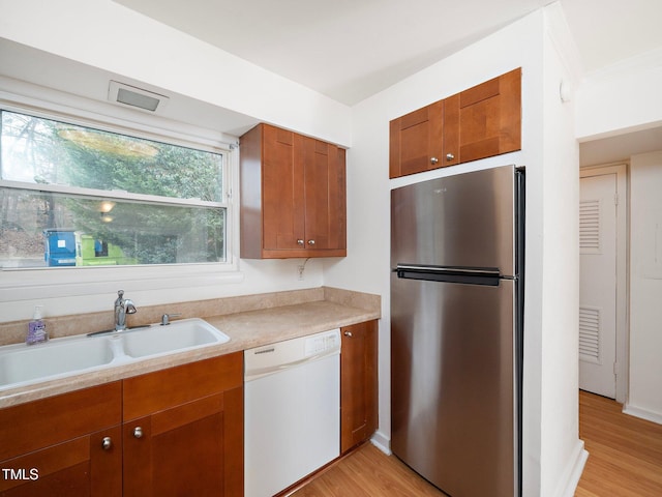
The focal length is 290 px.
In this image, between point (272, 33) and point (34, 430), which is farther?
point (272, 33)

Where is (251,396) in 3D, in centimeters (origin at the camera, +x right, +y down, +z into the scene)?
(-40, 74, 146)

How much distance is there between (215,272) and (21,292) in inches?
36.3

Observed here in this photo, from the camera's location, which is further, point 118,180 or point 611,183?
point 611,183

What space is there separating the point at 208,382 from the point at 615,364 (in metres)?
3.44

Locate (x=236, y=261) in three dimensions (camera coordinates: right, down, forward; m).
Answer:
(-0.69, 0.09, 2.11)

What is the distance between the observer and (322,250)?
2143mm

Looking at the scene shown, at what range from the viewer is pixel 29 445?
3.13ft

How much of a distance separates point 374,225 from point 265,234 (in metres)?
0.78

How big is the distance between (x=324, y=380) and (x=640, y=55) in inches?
102

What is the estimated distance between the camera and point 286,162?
1942mm

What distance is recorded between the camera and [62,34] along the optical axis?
1.21 meters

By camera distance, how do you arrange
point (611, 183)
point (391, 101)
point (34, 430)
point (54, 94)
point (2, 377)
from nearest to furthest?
point (34, 430) < point (2, 377) < point (54, 94) < point (391, 101) < point (611, 183)

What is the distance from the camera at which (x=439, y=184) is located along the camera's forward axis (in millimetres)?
1625

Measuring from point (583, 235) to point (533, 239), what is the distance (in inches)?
82.3

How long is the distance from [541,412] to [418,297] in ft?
2.48

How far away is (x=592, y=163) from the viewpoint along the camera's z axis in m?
2.67

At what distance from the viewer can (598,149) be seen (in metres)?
2.29

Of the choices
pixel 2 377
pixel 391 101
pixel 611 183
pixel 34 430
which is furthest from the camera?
pixel 611 183

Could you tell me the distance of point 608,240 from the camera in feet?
8.75

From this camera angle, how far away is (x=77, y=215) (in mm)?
1591

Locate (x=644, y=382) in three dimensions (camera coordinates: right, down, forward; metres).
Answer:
(2.56, 1.09, 2.36)
